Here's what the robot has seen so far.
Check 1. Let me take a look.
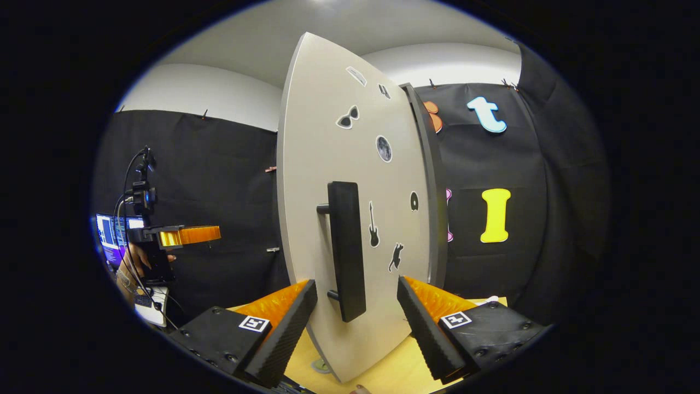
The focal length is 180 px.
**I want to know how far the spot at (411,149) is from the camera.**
Approximately 12.9 inches.

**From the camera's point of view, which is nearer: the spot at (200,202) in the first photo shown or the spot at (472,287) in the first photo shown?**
The spot at (472,287) in the first photo shown, by the look of it.

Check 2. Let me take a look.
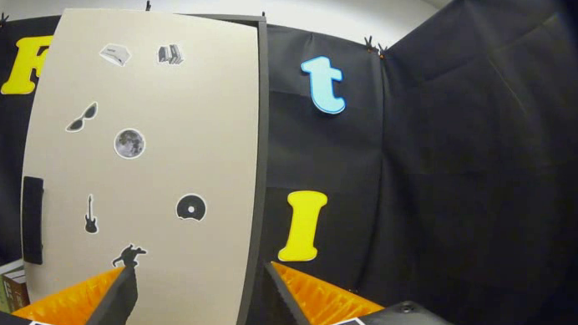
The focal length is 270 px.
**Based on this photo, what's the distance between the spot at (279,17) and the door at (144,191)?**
I get 43.5 inches.

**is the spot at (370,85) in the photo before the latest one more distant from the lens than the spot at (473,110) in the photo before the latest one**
no

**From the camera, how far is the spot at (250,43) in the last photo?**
14.9 inches, roughly.

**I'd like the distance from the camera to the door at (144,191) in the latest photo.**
That's 11.7 inches.

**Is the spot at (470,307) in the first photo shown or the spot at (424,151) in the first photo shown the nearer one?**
the spot at (470,307) in the first photo shown

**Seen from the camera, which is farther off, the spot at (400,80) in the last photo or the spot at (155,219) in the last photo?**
The spot at (400,80) in the last photo is the farther one.

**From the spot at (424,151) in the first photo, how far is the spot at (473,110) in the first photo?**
Straight line: 26.2 inches.

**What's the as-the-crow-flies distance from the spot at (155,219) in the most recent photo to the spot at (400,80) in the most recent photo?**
Estimated: 41.5 inches.

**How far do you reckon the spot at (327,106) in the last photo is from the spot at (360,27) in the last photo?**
Approximately 24.8 inches.

